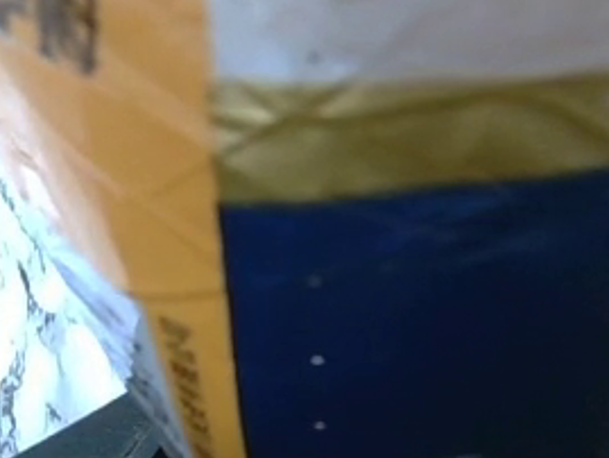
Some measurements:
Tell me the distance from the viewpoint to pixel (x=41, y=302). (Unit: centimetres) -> 34.6 centimetres from the camera.
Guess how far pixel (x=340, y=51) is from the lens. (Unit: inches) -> Roughly 1.8 inches.
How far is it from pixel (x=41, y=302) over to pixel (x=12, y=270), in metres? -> Somewhere around 0.017 metres.
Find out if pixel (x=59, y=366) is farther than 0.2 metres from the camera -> Yes
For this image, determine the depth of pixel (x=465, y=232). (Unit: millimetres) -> Depth: 50 millimetres.
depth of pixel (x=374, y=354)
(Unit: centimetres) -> That's 5.5 centimetres.
